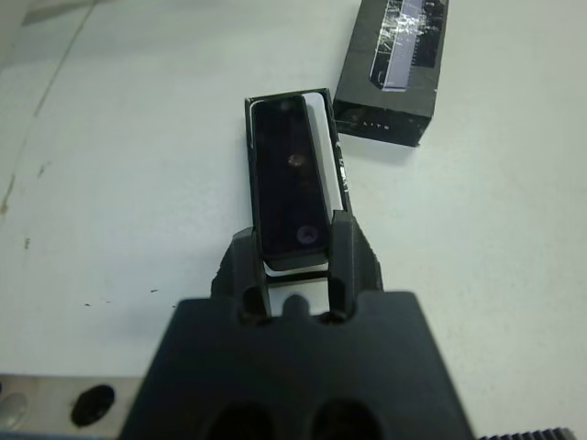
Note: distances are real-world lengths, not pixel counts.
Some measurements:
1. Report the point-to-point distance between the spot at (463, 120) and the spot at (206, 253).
Straight line: 174 millimetres.
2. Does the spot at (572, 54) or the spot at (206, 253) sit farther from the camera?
The spot at (572, 54) is more distant.
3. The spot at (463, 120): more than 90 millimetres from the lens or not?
Yes
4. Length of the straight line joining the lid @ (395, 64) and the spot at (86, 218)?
197 millimetres or so.
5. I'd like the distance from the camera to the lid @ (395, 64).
The camera is 151 millimetres from the lid @ (395, 64).
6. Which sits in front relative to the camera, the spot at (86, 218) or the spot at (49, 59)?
That would be the spot at (86, 218).
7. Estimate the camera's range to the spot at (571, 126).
It's about 165 millimetres away.
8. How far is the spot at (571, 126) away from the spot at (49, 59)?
My estimate is 363 millimetres.
